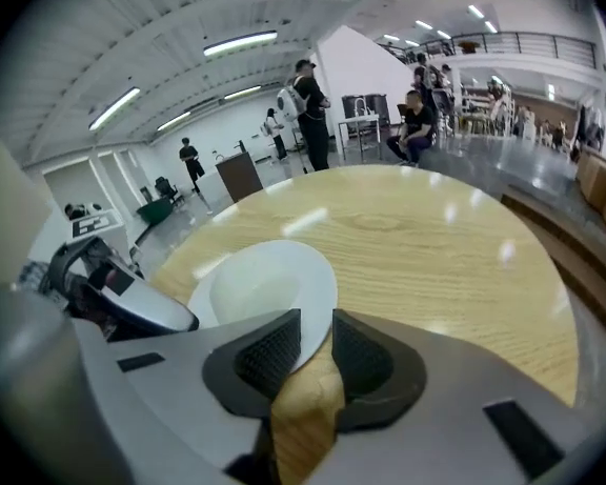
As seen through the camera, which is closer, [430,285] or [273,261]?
[430,285]

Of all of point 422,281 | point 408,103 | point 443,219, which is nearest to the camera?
point 422,281

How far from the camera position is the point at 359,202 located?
8.85 inches

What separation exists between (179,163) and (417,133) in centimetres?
629.5

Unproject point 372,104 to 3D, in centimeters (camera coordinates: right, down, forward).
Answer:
(162.0, -327.3, 281.9)

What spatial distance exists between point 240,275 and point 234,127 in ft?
19.319

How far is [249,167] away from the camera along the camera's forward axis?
73.42 inches

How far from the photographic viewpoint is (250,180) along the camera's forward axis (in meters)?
1.964

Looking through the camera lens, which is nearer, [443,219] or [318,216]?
[443,219]

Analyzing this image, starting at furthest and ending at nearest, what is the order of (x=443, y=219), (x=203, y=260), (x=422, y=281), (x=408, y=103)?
(x=408, y=103) > (x=203, y=260) > (x=443, y=219) > (x=422, y=281)

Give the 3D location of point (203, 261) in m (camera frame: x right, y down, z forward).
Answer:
(-0.153, 0.030, 0.226)

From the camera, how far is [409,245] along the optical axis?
142mm

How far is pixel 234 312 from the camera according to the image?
5.75 inches

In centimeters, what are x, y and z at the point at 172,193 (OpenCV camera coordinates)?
(-441.7, -159.6, 441.9)

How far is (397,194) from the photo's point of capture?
21.1cm

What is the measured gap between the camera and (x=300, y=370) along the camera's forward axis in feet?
0.319

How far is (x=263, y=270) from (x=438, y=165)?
2389mm

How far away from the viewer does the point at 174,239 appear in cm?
236.9

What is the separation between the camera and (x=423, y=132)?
4.489 ft

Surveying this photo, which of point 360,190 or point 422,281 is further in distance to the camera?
point 360,190

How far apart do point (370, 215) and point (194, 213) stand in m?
3.850

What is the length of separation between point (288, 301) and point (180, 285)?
0.171 metres

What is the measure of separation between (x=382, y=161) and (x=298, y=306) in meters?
2.849
